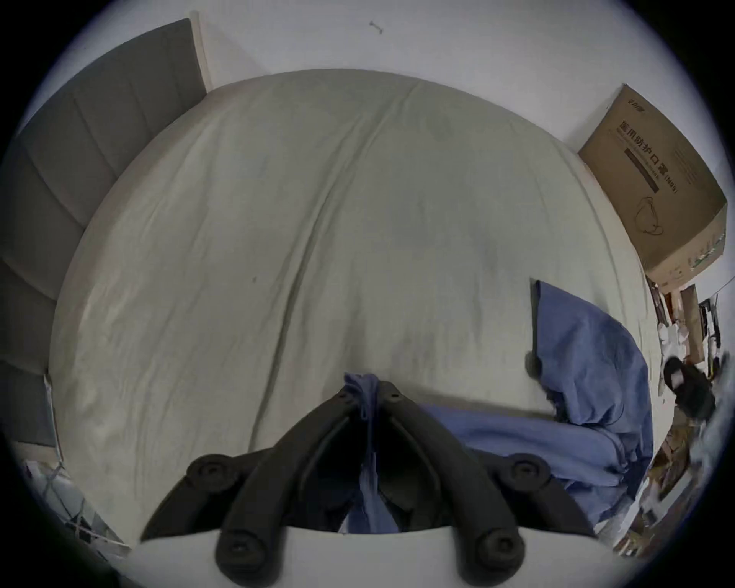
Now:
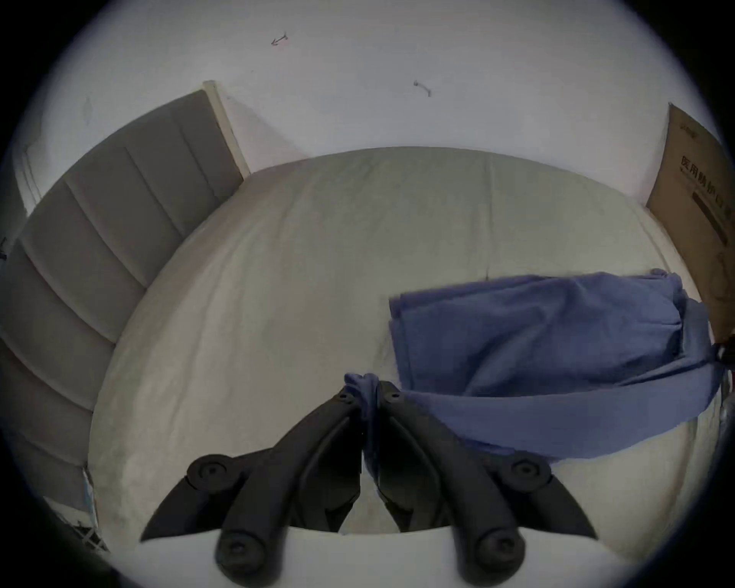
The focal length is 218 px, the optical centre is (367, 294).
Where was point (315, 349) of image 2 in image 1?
[273, 146]
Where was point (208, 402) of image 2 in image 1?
[184, 191]
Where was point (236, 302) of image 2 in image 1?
[212, 142]
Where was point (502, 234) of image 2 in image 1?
[412, 111]
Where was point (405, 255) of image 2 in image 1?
[338, 112]
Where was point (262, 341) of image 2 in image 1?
[234, 150]
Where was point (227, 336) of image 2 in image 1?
[205, 156]
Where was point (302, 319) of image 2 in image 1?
[265, 137]
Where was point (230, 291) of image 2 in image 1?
[207, 139]
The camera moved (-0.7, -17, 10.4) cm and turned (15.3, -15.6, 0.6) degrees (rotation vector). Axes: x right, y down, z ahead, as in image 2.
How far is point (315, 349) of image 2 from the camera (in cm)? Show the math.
Same point in image 1: (273, 146)
Lens distortion: too large to triangulate
Depth by eye ≈ 18.5 cm
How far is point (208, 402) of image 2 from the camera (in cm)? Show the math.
Same point in image 1: (184, 191)
Lens distortion: too large to triangulate
Depth by eye ≈ 16.0 cm
